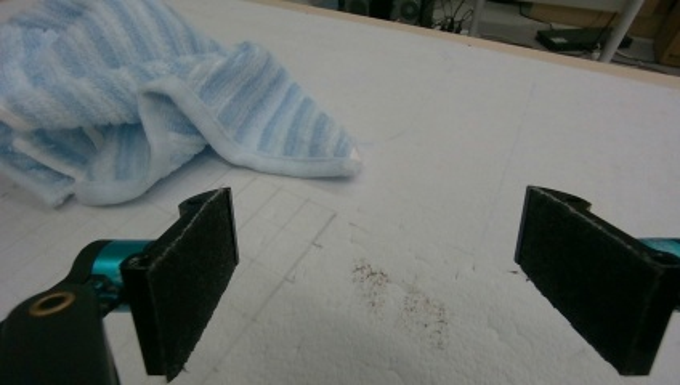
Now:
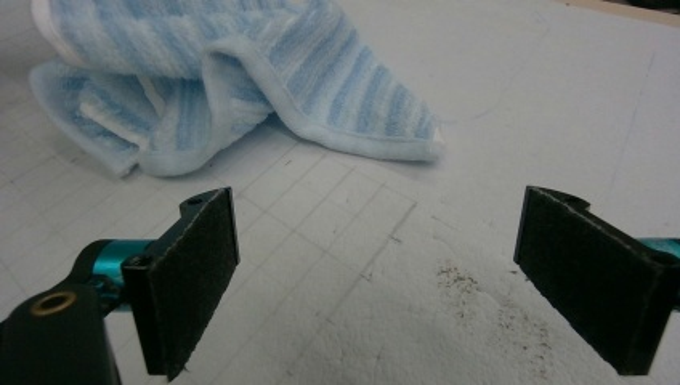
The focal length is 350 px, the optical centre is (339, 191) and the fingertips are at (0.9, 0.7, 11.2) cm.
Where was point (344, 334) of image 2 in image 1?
[267, 330]
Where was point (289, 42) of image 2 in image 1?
[218, 81]
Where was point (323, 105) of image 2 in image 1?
[254, 134]
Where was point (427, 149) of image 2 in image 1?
[344, 166]
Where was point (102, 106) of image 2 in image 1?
[36, 141]
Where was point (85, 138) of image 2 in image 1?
[18, 172]
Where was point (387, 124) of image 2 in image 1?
[310, 147]
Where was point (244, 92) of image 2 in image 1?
[181, 126]
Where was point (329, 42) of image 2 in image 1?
[257, 80]
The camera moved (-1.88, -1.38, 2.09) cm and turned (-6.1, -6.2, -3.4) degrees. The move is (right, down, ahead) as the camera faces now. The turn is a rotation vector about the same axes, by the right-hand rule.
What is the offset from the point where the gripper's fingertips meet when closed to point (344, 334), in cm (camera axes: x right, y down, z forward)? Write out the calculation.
In image 1: (267, 330)
Lens distortion: small
Without the rotation = (267, 330) rotated by (6.1, 6.2, 3.4) degrees = (301, 283)
Shift in y = 283 - 334 = -51 px
Pixels from centre = 283 - 191 = 92 px
Depth = (focal length · move down - pixels from centre · move ahead) / shift = (350 · (-1.38) - 92 · 2.09) / (-51) = (-483 - 192.28) / (-51) = -675.28 / (-51) = 13.2 cm
Right of the camera = (x - centre x) · depth / focal length = (344 - 339) · 13.2 / 350 = 0.2 cm
Down from the camera = (y - centre y) · depth / focal length = (334 - 191) · 13.2 / 350 = 5.4 cm
From the fingertips = (right, down, depth) - fingertips = (0.2, 5.4, 13.2) - (0.9, 0.7, 11.2) = (-0.7, 4.7, 2.0) cm
If I closed now, would that point be between the fingertips? no
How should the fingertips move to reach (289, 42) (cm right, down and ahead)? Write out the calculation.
In image 1: (218, 81)
Lens distortion: small
Without the rotation = (218, 81) rotated by (6.1, 6.2, 3.4) degrees = (263, 37)
Shift in x = 263 - 289 = -26 px
Pixels from centre = 263 - 339 = -76 px
Depth = (focal length · move right - pixels from centre · move ahead) / shift = (350 · (-1.88) - (-76) · 2.09) / (-26) = (-658 - (-158.84)) / (-26) = -499.16 / (-26) = 19.2 cm
Right of the camera = (x - centre x) · depth / focal length = (289 - 339) · 19.2 / 350 = -2.7 cm
Down from the camera = (y - centre y) · depth / focal length = (42 - 191) · 19.2 / 350 = -8.2 cm
From the fingertips = (right, down, depth) - fingertips = (-2.7, -8.2, 19.2) - (0.9, 0.7, 11.2) = (-3.6, -8.9, 8.0) cm
If I closed now, would that point be between the fingertips? no
